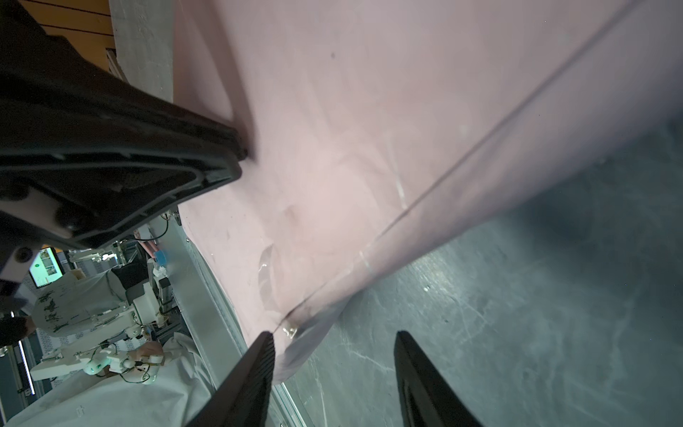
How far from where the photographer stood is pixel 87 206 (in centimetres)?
9.3

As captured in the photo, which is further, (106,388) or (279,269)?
(106,388)

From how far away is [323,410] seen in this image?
0.929 ft

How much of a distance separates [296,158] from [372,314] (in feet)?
0.495

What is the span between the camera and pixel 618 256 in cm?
8.8

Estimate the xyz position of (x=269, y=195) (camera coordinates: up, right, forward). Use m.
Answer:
(0.004, -0.024, 0.090)

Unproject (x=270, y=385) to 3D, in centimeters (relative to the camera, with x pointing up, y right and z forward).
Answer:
(-6.4, -2.4, 9.1)

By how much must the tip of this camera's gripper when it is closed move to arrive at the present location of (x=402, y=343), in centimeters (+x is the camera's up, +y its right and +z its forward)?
(0.5, 2.5, -0.9)

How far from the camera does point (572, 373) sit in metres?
0.107

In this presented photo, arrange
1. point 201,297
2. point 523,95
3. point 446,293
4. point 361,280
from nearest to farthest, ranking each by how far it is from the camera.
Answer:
point 523,95
point 361,280
point 446,293
point 201,297

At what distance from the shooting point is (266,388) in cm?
8.6

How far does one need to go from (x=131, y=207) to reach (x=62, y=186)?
20mm

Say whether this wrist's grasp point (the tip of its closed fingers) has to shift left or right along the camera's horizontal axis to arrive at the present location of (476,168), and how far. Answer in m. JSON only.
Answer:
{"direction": "right", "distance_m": 0.025}

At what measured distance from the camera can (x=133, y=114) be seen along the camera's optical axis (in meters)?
0.079

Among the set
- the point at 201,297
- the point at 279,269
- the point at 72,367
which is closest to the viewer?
the point at 279,269

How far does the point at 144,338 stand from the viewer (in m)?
0.959

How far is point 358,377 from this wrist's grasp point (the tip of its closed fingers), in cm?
15.7

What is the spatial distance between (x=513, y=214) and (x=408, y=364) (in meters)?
0.076

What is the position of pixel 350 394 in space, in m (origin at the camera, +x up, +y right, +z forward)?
(-0.173, 0.016, 0.235)

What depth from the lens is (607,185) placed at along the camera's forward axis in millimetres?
85

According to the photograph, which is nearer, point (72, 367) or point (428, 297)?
point (428, 297)

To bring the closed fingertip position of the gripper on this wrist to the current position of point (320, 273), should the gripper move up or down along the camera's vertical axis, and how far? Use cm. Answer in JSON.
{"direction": "up", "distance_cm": 3.1}

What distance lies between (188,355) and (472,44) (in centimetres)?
113.4

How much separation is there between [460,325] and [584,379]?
0.050m

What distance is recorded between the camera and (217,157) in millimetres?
83

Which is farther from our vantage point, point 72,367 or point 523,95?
point 72,367

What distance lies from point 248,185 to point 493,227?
113 mm
